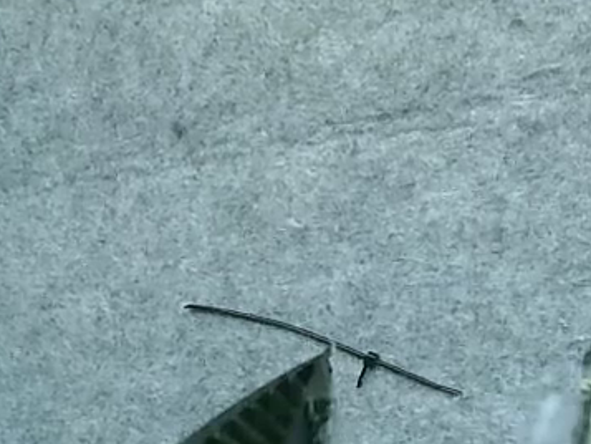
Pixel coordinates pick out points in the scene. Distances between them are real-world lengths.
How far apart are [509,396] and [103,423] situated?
6.54 inches

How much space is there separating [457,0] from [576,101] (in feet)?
0.17

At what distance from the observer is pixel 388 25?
0.25 meters

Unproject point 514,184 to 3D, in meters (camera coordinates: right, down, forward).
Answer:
(0.072, -0.012, 0.243)

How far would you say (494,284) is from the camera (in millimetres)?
249

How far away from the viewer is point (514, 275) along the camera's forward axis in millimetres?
246

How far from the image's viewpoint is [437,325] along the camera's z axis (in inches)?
10.14

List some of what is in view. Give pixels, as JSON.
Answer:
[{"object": "black cable tie", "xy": [371, 358]}]

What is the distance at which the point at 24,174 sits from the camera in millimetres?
311

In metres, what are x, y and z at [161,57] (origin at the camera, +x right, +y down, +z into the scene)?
(-0.049, -0.060, 0.283)

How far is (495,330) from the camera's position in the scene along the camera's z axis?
25.0cm

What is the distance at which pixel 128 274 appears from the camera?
300mm

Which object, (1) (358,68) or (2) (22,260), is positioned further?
(2) (22,260)

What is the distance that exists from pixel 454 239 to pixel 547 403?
0.06m

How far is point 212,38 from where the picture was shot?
275mm

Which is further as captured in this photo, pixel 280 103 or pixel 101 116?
pixel 101 116

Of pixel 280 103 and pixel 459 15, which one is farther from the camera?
pixel 280 103

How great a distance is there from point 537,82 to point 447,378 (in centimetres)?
10.5
